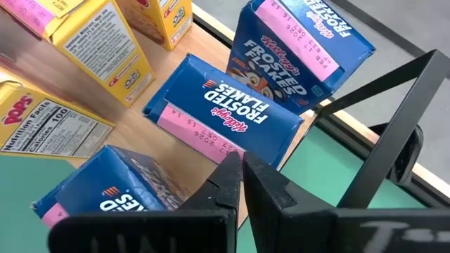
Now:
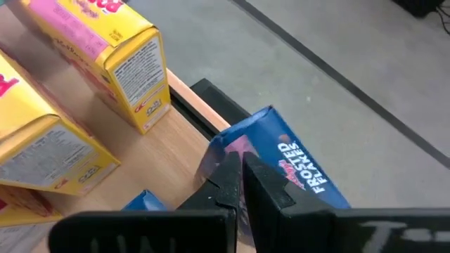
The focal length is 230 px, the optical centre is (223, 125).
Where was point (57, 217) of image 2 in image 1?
[111, 123]
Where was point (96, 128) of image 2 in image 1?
hidden
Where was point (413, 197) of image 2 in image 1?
[431, 126]
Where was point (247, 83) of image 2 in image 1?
hidden
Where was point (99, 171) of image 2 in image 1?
[139, 79]
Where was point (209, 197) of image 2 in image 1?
on the gripper
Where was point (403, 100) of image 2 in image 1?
[425, 26]
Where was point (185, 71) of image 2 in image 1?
hidden
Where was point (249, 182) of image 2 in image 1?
on the gripper
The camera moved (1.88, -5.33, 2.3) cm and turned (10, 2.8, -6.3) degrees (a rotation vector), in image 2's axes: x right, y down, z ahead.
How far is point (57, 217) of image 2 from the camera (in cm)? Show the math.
In image 1: (111, 123)
Lens distortion: small
With the camera's turn undone = (111, 123) rotated by (-10, -2.8, 6.3) degrees = (94, 150)
Shift in y = 150 - 217 = -67 px
Pixels from centre = 150 - 125 = 25 px
Depth = (focal length · move down - pixels from centre · move ahead) / shift = (230 · (-5.33) - 25 · 2.3) / (-67) = (-1225.9 - 57.5) / (-67) = -1283.4 / (-67) = 19.2 cm
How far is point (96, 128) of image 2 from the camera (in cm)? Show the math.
In image 1: hidden, so can't triangulate
Estimated depth ≈ 23.0 cm
